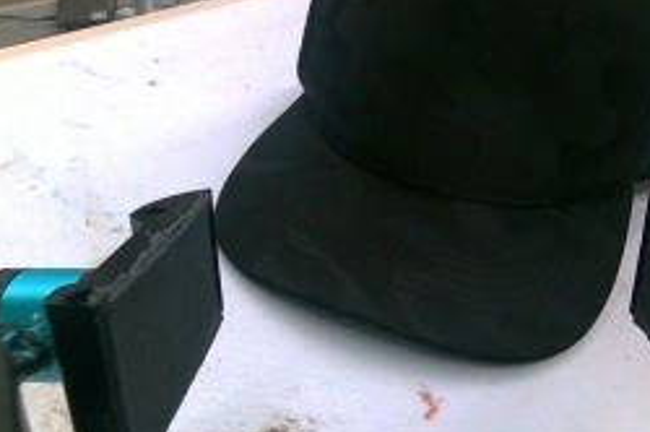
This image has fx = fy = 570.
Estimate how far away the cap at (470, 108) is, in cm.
27.4
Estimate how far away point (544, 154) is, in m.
0.246
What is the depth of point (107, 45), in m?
0.412
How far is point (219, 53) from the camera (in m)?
0.409
